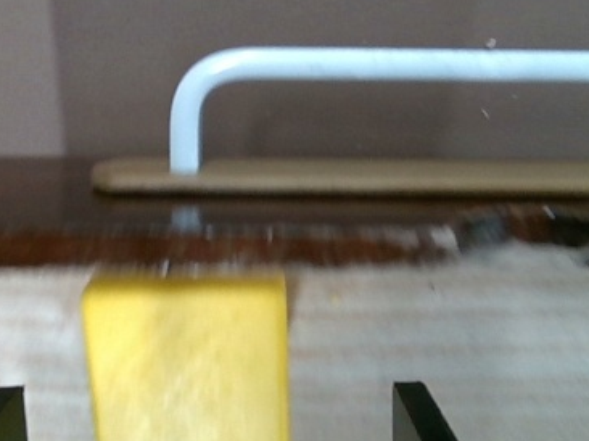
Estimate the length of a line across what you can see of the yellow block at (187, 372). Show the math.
Physical size ~ 4.9 cm
Edge pixels: (90, 372), (287, 372)
Apparent size = 287 - 90 = 197 px
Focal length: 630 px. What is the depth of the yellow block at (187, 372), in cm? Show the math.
Distance from the camera = focal length * physical size / apparent size = 630 * 4.9 / 197 = 15.7 cm
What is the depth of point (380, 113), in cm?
28.1
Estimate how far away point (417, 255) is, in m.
0.124
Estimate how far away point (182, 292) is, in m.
0.148
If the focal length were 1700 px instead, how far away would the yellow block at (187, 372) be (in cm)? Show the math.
Distance from the camera = focal length * physical size / apparent size = 1700 * 4.9 / 197 = 42.3 cm
